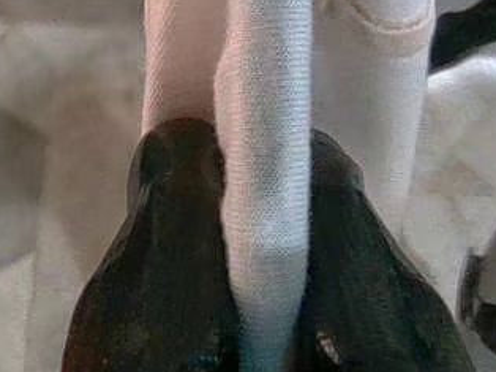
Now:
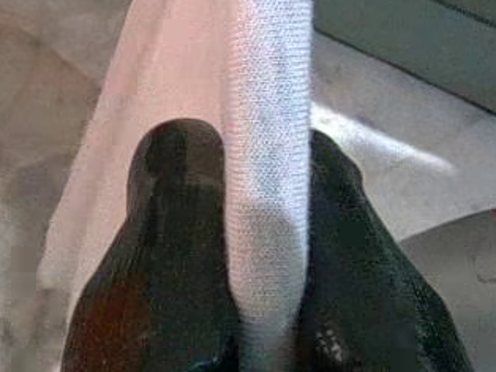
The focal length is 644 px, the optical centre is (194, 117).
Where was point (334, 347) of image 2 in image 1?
on the gripper
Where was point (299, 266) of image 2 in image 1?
on the gripper
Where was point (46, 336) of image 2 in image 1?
hidden
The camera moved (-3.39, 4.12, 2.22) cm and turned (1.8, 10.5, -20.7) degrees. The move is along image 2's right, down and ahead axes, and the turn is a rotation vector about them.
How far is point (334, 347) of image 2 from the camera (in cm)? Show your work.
Same point in image 1: it moves with the camera, so can't triangulate
Depth ≈ 5.6 cm
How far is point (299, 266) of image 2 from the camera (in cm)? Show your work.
Same point in image 1: it moves with the camera, so can't triangulate
Depth ≈ 6.1 cm
